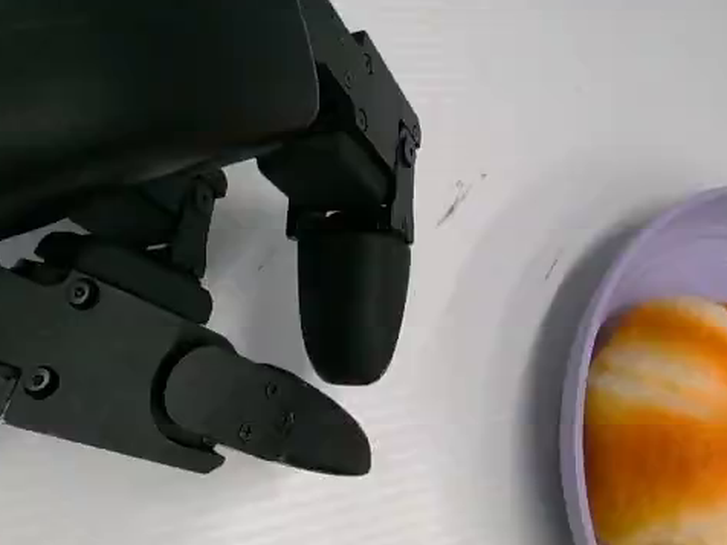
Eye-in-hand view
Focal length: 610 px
measured depth of pixel (275, 467): 17.7 centimeters.
which farther pixel (92, 321) vs pixel (391, 304): Pixel (391, 304).
range to pixel (289, 452): 10.9 centimeters.
pixel (436, 252) distance from lens: 21.0 centimeters.
depth of pixel (724, 344): 18.6 centimeters.
camera-to-pixel (263, 380) distance: 10.3 centimeters.
Euclidean distance pixel (724, 344) to pixel (436, 252): 9.2 centimeters.
